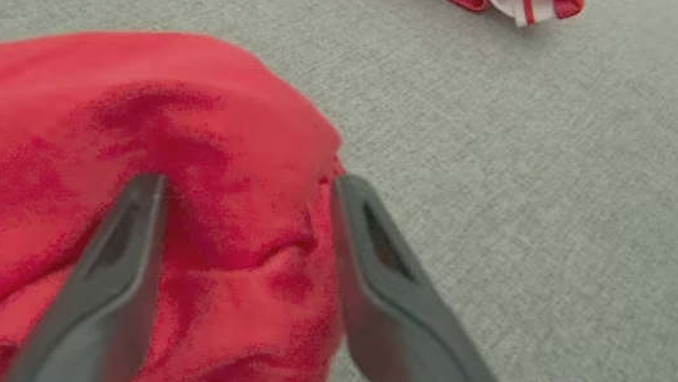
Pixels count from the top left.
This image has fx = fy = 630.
Is the spot at column 333, row 26 at less than 40 cm from the camera? Yes
Say whether the spot at column 632, row 144 is located less than 36 cm from the camera that shot this. Yes
10 cm — is the spot at column 590, row 172 closer than that to the camera? No
Is the distance from the camera to the spot at column 538, row 282 smaller than the distance from the camera to the spot at column 621, row 213? Yes
Estimate the camera's range to the spot at column 256, row 42. Around 24.5 cm
Let me know whether the spot at column 241, row 23 is farther from the camera than 20 cm. Yes
